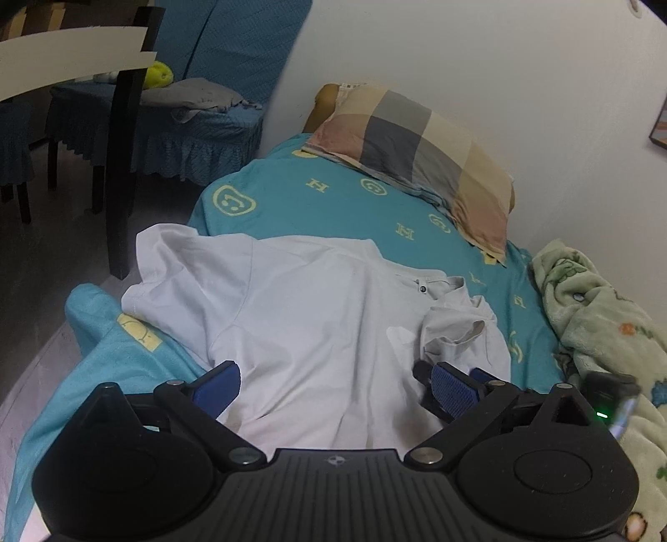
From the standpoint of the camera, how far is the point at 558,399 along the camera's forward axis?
7.5 centimetres

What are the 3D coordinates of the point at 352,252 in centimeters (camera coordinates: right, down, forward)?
(2.4, -5.8, 45.7)

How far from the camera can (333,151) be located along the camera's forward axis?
31.72 inches

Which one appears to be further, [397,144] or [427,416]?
[397,144]

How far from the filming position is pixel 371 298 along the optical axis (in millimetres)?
381

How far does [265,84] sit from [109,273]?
858 millimetres

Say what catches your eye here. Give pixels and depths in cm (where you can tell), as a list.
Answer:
- dark table leg (121,175): 54.0 cm
- green fleece blanket (605,334)
- checked pillow (417,146): 85.6 cm
- white T-shirt (317,325): 32.2 cm
- teal bed sheet (334,200): 60.2 cm

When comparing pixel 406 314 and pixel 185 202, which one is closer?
pixel 406 314

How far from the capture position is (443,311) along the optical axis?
374 mm

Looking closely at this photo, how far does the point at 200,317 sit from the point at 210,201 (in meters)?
0.256

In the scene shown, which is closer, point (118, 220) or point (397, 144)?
point (118, 220)

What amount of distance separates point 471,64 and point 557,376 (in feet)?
3.548

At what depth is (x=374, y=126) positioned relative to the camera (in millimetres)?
823

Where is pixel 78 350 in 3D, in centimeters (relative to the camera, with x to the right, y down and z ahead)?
(-60.8, 13.7, 53.7)

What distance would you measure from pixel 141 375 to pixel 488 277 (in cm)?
76.5

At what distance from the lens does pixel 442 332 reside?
0.362 m

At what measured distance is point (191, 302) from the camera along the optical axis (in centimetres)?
26.7

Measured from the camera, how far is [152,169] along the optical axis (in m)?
0.780
